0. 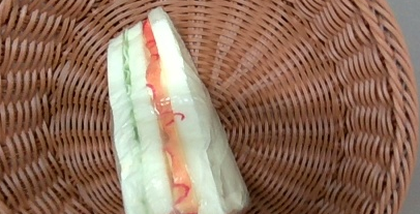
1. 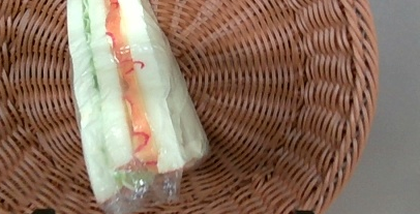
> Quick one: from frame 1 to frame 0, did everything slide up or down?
Down
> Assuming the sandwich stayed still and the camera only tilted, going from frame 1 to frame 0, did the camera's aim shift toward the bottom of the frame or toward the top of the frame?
Toward the top of the frame
